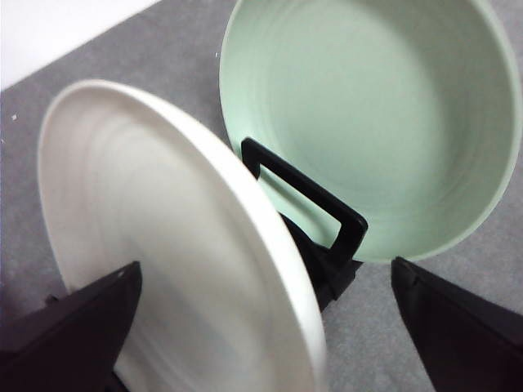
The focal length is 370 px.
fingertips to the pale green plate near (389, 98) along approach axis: 12 cm
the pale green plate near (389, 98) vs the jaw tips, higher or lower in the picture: higher
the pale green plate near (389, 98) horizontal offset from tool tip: right: 8 cm
